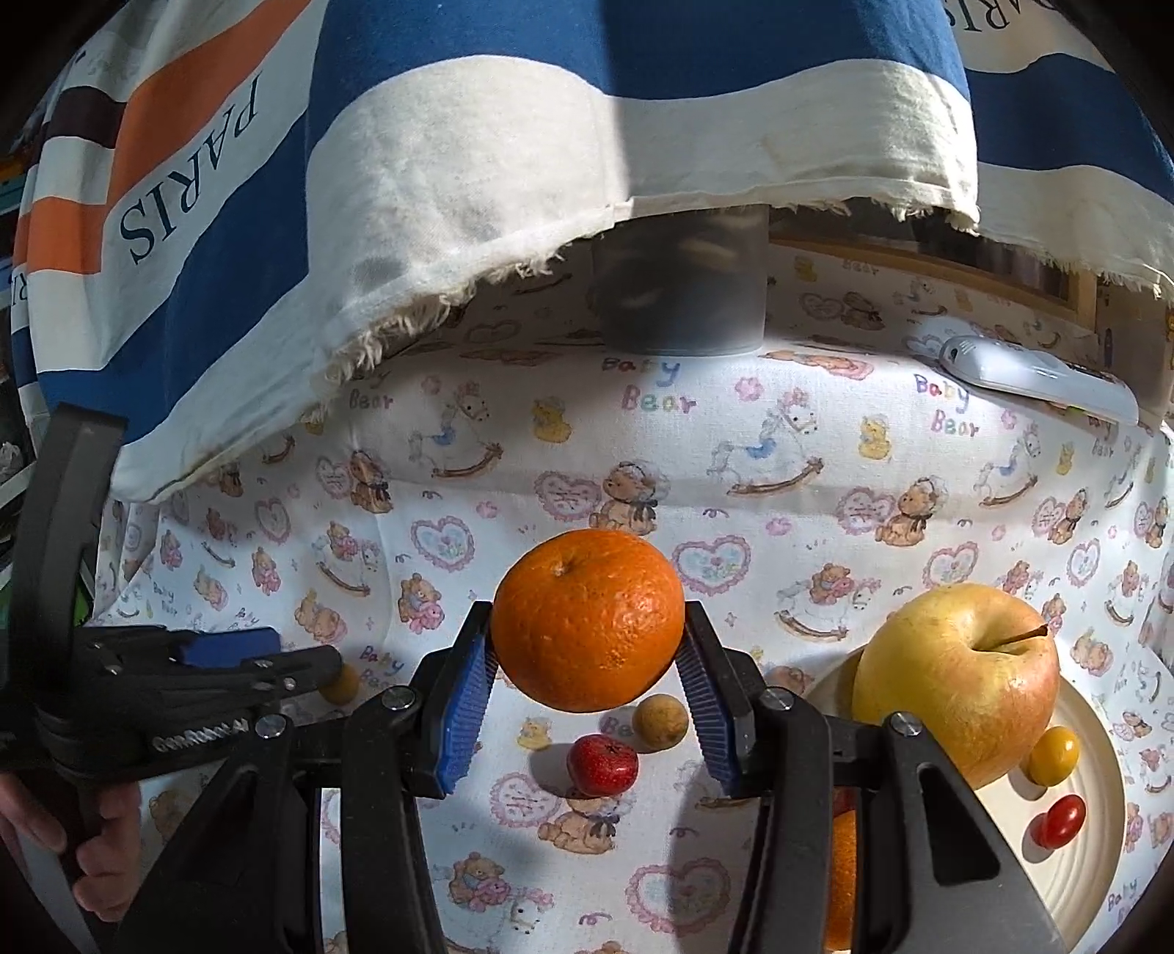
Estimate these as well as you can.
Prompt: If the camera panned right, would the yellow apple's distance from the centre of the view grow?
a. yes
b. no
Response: b. no

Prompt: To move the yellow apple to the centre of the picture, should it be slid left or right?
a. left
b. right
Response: a. left

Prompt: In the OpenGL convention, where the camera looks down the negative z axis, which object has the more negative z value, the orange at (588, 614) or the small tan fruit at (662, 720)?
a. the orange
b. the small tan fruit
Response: b. the small tan fruit

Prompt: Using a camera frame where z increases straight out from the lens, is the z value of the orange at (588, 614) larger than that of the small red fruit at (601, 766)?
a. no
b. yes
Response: a. no

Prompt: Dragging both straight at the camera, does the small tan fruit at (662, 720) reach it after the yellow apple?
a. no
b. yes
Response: b. yes

